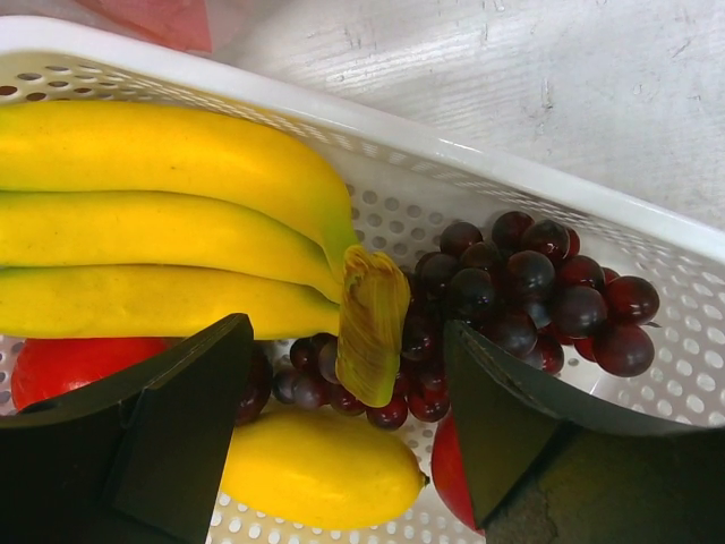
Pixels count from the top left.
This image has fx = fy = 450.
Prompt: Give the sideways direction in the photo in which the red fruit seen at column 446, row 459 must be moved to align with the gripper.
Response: left

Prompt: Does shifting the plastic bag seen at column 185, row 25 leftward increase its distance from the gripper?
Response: Yep.

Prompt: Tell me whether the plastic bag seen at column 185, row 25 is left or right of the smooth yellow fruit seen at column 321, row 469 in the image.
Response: left

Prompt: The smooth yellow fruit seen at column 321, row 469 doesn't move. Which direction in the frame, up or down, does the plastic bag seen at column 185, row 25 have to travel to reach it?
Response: down

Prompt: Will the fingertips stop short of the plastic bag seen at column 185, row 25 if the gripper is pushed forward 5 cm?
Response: Yep.

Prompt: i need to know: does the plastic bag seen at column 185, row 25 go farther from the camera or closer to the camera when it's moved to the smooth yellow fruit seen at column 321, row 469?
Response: farther

